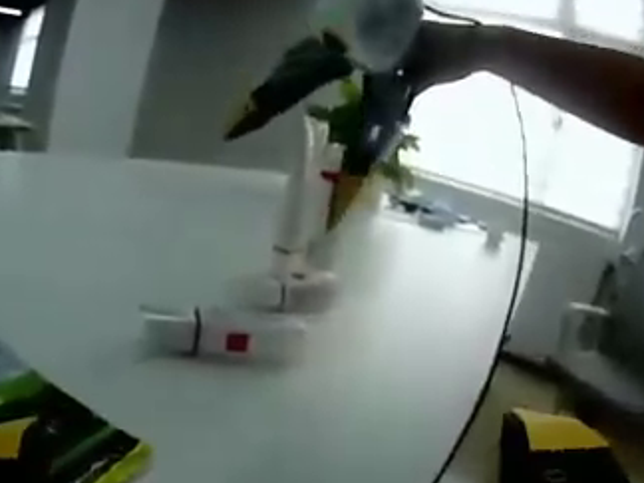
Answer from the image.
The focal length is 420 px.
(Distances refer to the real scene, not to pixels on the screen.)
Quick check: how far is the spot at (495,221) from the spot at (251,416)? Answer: 2.34 m
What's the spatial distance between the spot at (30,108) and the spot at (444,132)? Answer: 2.95 m
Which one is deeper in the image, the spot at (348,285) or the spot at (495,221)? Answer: The spot at (495,221)
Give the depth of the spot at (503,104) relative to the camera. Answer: 2.28 m
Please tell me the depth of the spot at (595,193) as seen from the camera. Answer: 2.06 m
